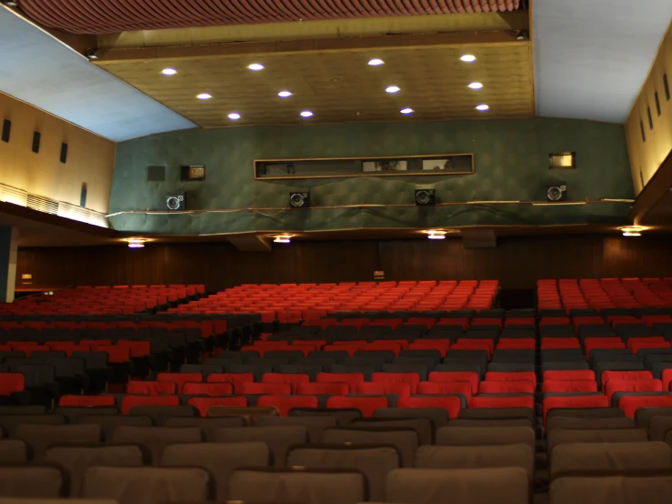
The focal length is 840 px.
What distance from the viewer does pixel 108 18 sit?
13609mm

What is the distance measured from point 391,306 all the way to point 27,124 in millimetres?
9612

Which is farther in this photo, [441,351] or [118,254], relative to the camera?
[118,254]

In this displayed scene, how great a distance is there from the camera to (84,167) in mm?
22203

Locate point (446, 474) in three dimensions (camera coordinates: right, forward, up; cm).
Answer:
(43, 323, -86)

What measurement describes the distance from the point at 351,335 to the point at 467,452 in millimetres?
8502

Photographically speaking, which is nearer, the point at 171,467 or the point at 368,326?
the point at 171,467

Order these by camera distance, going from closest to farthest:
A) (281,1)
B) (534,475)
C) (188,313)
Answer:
(534,475) → (281,1) → (188,313)

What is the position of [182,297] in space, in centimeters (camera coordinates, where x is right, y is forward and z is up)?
(-408, 2220, -119)

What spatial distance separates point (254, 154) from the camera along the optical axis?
22859mm

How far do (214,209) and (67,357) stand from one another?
12564mm

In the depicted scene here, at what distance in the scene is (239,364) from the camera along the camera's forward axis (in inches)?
390

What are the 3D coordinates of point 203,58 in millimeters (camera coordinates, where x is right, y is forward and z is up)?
(-2598, 16375, 3782)

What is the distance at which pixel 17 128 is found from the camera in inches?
764

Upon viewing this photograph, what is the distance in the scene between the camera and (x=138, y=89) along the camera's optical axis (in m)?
18.7

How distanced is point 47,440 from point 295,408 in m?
1.93

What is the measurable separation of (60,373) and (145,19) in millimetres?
6605

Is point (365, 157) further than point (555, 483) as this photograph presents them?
Yes

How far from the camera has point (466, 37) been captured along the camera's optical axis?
1561 cm

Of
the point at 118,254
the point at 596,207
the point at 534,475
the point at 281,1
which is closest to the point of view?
the point at 534,475

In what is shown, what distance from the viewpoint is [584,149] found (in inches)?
858

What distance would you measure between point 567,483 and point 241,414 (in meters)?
3.82

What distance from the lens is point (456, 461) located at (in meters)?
4.00
